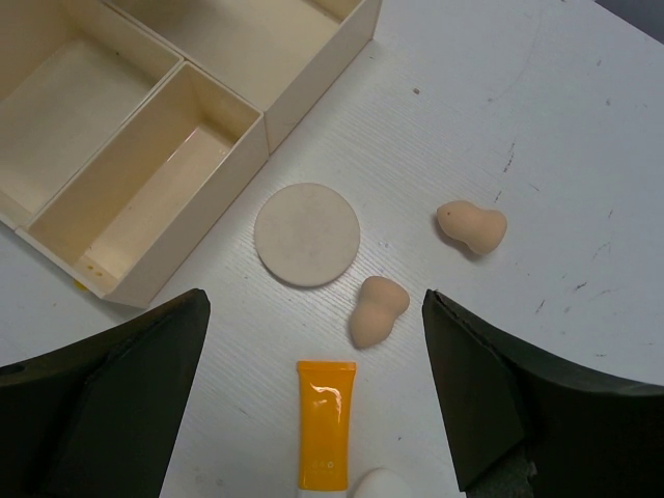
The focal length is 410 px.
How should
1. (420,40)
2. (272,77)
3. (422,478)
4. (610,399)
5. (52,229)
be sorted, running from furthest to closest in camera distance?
(420,40), (272,77), (422,478), (52,229), (610,399)

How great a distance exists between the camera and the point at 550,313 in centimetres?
34.9

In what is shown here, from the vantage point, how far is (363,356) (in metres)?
0.329

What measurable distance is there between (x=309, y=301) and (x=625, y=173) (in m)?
0.327

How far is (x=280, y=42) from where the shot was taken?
1.271ft

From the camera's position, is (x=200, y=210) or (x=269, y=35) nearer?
(x=200, y=210)

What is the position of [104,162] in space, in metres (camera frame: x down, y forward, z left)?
(-0.066, 0.288, 0.163)

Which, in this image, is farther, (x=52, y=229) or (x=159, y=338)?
(x=52, y=229)

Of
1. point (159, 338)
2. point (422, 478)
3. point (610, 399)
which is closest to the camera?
point (610, 399)

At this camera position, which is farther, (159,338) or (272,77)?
(272,77)

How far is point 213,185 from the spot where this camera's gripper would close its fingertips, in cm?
17.6

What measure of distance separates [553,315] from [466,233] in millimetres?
109

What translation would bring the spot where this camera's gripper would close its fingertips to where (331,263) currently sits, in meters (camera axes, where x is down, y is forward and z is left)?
(-0.010, 0.187, -0.006)

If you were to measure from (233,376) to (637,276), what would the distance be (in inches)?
14.35

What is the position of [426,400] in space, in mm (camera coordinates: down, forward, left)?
(117, 325, -76)

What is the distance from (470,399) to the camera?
10.2cm

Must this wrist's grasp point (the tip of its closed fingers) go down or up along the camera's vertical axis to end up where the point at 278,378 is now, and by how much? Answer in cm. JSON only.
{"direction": "down", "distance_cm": 8.1}

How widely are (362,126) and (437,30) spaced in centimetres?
13.7

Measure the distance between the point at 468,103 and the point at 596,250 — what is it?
18.1 centimetres

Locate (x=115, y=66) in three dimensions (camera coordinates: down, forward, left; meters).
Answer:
(-0.172, 0.367, 0.198)

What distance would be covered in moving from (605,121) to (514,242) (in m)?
0.167

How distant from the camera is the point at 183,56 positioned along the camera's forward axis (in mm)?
298

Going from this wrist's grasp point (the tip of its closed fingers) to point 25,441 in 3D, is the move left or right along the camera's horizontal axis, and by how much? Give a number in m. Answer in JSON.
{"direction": "left", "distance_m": 0.041}

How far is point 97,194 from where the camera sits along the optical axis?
30.2 cm

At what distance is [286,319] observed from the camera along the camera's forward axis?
1.088 ft

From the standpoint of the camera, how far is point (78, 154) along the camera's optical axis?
347 millimetres

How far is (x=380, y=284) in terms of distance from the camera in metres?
0.315
